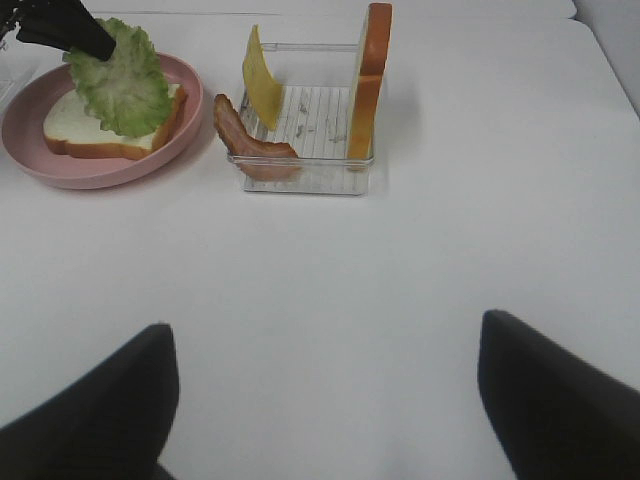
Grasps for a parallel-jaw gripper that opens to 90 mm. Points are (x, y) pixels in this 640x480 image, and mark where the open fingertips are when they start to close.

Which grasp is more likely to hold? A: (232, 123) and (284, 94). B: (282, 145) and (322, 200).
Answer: B

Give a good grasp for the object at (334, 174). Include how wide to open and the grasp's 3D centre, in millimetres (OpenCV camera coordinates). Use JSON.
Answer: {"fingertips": [[289, 203], [305, 144]], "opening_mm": 80, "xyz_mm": [-22, -48, 476]}

